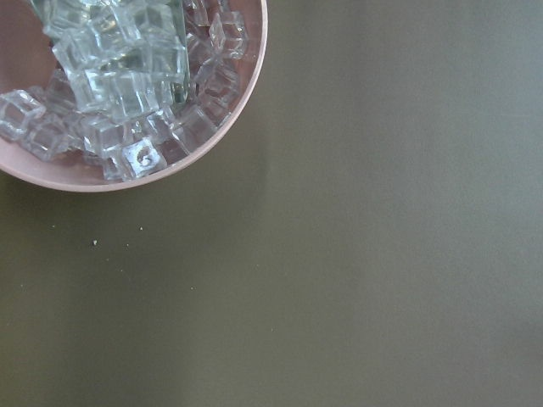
In this image, the depth of point (184, 366) is roughly 12.0 inches.
Point (520, 114) has a depth from the camera of 13.0 inches.
Point (451, 248) has a depth from the camera of 12.5 inches.
The z-distance from the camera to point (101, 251) is 12.2 inches.
Relative to the camera, point (274, 125) sits at a depth of 12.7 inches.
Along the camera's viewing axis, point (390, 268) is 12.4 inches out.
